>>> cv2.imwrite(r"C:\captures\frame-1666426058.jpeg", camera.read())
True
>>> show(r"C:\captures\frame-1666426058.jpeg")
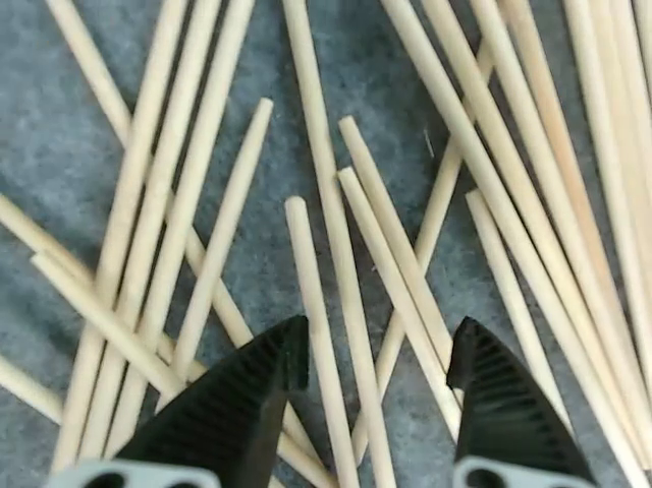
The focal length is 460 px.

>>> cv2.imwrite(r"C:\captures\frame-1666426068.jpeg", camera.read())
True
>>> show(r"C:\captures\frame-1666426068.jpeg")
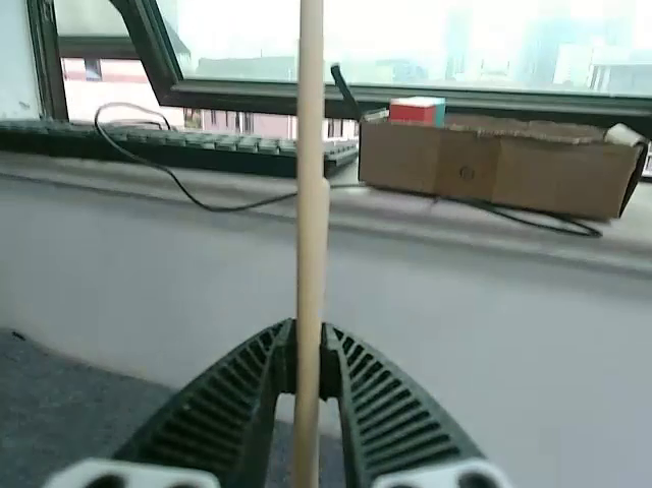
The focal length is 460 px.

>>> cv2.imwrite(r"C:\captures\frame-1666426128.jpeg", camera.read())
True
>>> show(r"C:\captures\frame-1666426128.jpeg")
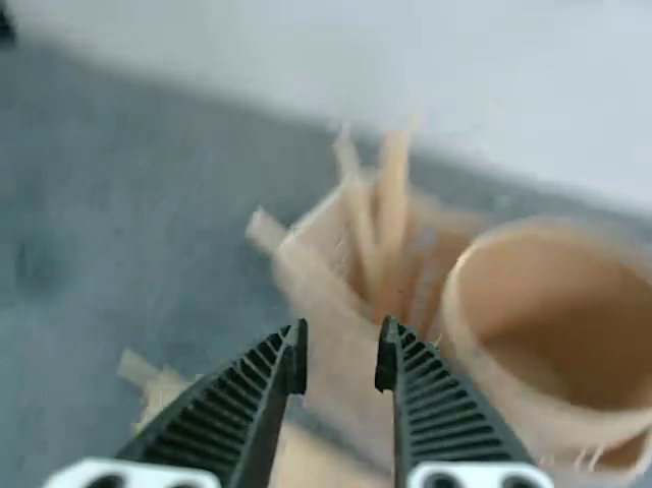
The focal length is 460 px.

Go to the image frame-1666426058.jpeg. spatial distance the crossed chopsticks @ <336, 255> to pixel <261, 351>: 37 mm
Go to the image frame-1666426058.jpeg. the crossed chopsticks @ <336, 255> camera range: 132 mm
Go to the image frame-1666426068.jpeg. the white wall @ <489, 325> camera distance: 377 mm
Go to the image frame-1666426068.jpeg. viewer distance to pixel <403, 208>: 346 mm
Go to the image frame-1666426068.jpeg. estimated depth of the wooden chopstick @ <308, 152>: 108 mm
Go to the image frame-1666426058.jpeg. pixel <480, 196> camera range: 132 mm
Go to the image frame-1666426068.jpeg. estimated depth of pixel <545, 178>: 298 mm
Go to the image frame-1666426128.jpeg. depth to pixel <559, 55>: 350 mm
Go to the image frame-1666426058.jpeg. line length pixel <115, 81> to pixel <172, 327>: 69 mm
